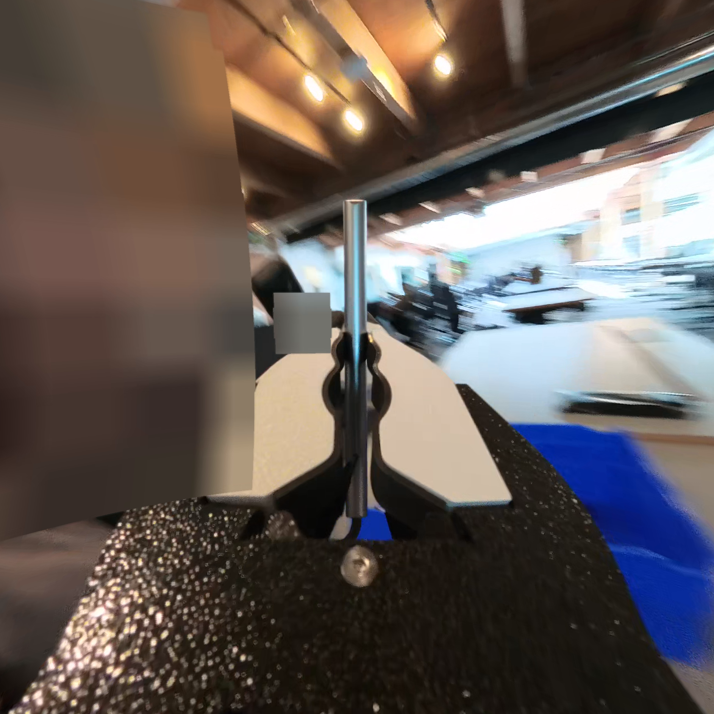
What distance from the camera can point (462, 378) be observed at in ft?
3.26

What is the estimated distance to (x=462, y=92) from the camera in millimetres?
3910

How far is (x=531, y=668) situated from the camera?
40 millimetres

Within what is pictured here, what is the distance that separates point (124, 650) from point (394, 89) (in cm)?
440.8

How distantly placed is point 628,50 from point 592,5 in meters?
0.83

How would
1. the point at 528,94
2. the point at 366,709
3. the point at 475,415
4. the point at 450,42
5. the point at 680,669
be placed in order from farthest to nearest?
the point at 528,94, the point at 450,42, the point at 680,669, the point at 475,415, the point at 366,709

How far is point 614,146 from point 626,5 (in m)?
2.37

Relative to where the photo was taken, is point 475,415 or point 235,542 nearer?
point 235,542

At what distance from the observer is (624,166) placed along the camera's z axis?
194.32 inches

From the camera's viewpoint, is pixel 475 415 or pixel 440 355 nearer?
pixel 475 415

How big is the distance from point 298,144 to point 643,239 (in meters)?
5.52

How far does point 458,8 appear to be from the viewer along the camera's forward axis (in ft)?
9.13

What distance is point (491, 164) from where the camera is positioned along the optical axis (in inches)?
176.09

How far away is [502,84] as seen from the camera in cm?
389.8

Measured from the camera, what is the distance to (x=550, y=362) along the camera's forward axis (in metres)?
0.99

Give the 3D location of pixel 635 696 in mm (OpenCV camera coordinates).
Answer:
(35, 43, 39)

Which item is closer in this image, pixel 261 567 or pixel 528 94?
pixel 261 567

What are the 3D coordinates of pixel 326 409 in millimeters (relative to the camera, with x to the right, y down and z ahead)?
(-8, 15, 85)

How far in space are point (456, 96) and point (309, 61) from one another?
6.617 ft

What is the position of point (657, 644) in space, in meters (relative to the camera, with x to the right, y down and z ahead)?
(0.231, 0.221, 0.236)

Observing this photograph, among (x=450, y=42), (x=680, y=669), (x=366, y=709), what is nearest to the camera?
(x=366, y=709)

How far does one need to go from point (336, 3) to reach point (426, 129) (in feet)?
6.74

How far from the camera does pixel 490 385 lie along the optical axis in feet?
2.87
